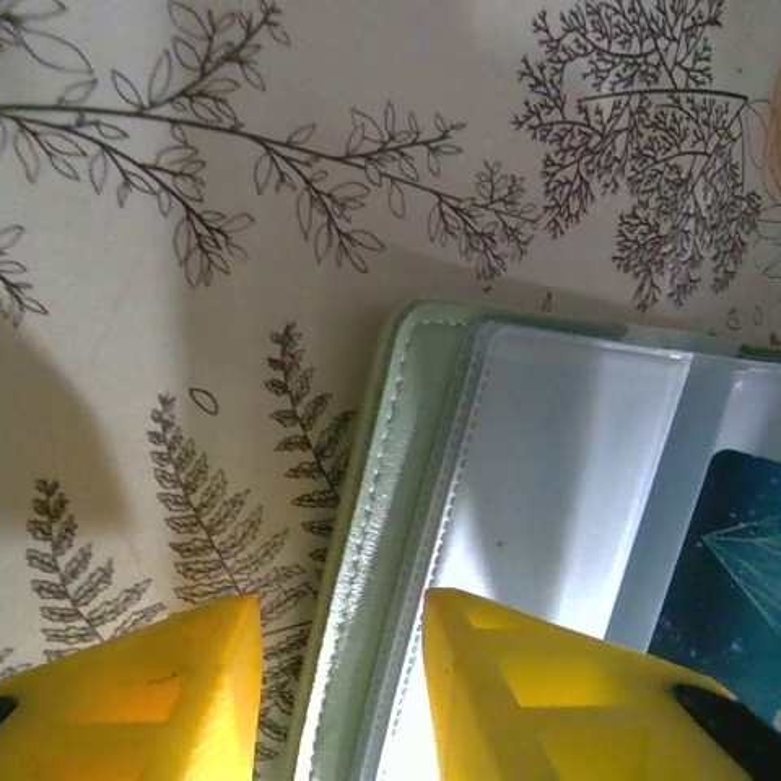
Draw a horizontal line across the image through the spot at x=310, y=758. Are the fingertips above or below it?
above
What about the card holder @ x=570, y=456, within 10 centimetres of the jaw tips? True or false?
true
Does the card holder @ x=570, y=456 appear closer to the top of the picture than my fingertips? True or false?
true
